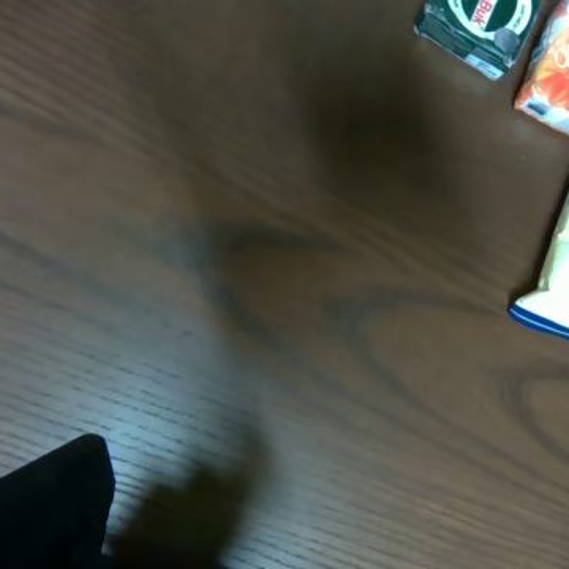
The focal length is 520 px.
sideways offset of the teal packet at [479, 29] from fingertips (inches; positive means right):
+2.8
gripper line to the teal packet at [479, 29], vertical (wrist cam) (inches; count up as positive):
+3.0
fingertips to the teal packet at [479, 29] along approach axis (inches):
10.0
